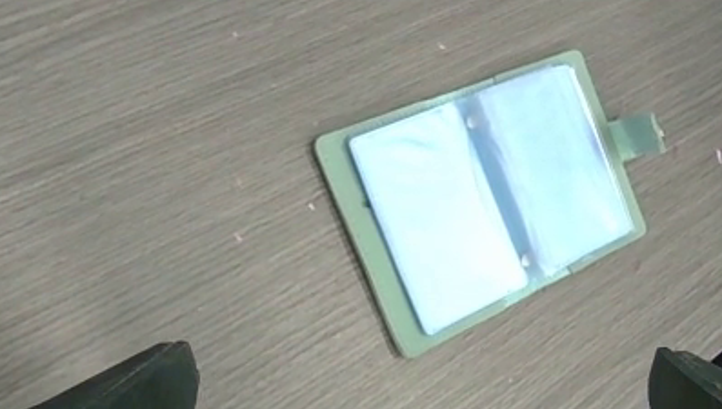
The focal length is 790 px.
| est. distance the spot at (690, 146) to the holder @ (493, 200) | 14.5 cm |
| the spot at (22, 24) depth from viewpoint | 31.0 cm |
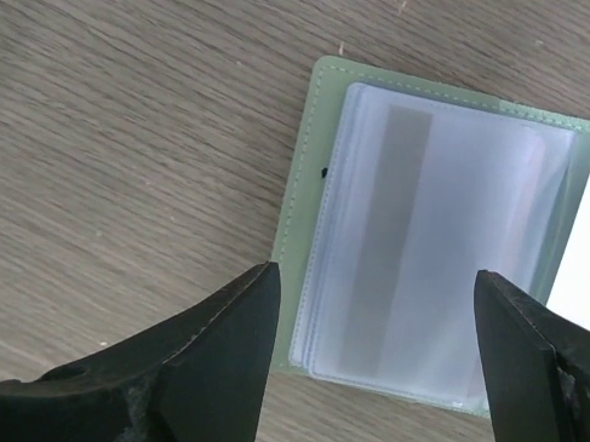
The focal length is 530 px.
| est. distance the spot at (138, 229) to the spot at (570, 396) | 15.0 cm |
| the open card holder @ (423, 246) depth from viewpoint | 15.8 cm |
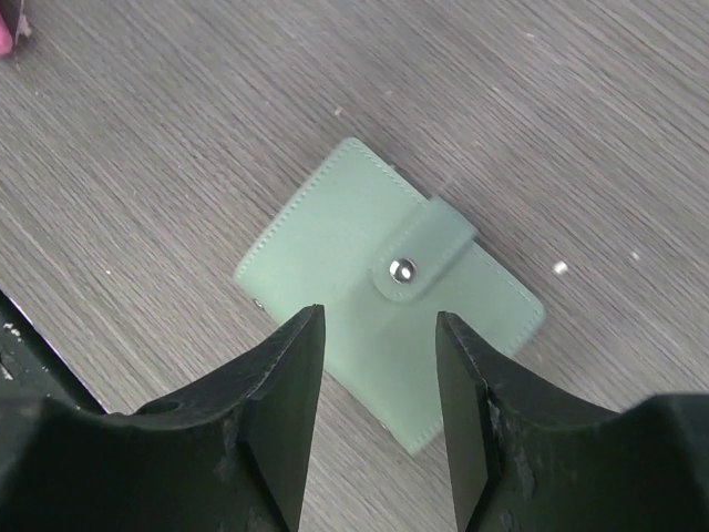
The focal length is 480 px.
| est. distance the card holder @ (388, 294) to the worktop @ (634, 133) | 11.7 cm |
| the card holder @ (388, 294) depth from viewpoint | 18.4 cm |
